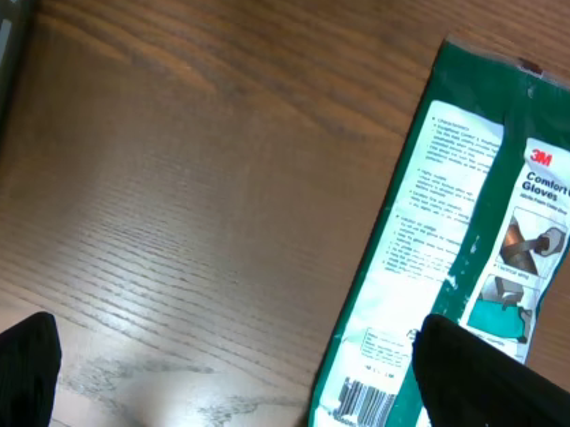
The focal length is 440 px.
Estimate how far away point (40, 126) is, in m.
0.289
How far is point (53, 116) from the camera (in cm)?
28.9
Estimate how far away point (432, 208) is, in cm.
29.3
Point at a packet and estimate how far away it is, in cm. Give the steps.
Pixel: (498, 172)
Opposite edges: (374, 228), (545, 292)
Size in pixels = √((545 - 374)² + (292 - 228)²) = 183 px
Actual size ≈ 12.6 cm
Depth = focal length × actual size / size in pixels = 440 × 12.6 / 183 = 30.3 cm
